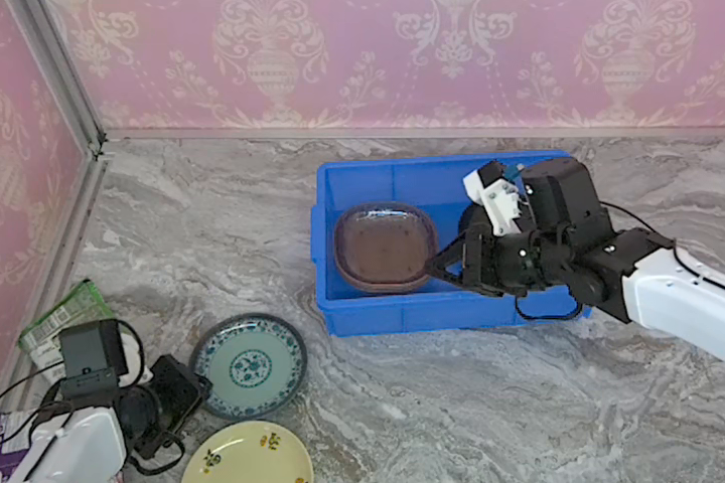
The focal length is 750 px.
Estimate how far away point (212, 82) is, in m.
1.194
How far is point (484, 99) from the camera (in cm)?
122.1
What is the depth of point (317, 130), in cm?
127.2
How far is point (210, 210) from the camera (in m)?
1.143
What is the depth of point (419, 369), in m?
0.970
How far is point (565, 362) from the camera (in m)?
0.976
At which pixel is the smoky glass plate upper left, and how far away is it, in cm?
(380, 248), 105.9 cm
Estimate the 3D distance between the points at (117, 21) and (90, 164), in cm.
28.0
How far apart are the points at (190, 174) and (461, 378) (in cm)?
54.5
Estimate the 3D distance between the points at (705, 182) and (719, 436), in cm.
42.6
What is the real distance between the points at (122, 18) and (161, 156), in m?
0.226
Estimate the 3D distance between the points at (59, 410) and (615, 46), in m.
0.893
